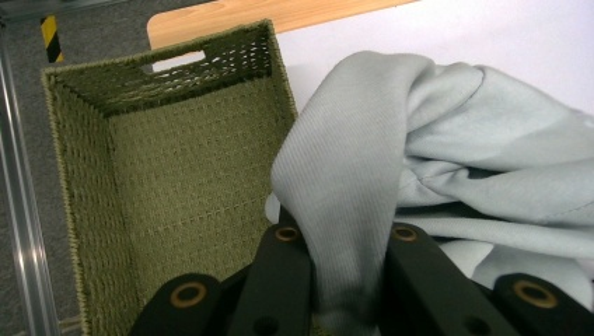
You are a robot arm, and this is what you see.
If I'm looking through this camera, how far away is the spot at column 27, row 158?
1: 111 cm
2: 52 cm
=> 1
Depth check: which is nearer the camera, the spot at column 433, row 262 or the spot at column 531, row 16?
1: the spot at column 433, row 262
2: the spot at column 531, row 16
=> 1
Depth comparison between the spot at column 479, row 58 and the spot at column 39, row 115: which is farther?
1: the spot at column 39, row 115
2: the spot at column 479, row 58
=> 1
The spot at column 433, row 262 is how far from the spot at column 27, row 158?
1: 315 cm
2: 146 cm
=> 2
Give the depth of the spot at column 241, row 289 relative to the camera.
1: 7 cm
2: 12 cm
=> 1
